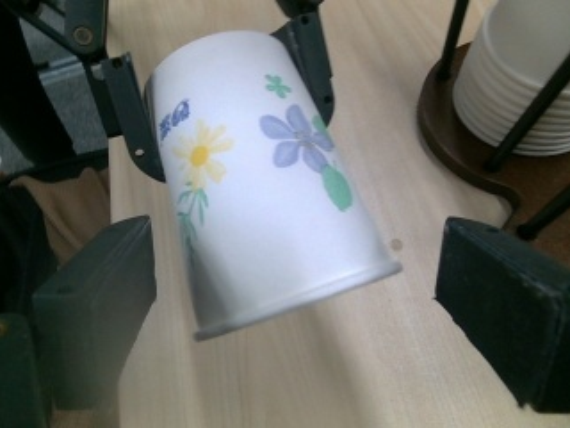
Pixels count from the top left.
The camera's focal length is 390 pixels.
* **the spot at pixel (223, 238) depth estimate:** 3.7 inches
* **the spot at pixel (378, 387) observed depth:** 6.8 inches
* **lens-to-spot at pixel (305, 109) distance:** 4.4 inches
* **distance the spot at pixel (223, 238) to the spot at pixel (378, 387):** 4.7 inches
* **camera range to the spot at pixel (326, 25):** 10.8 inches
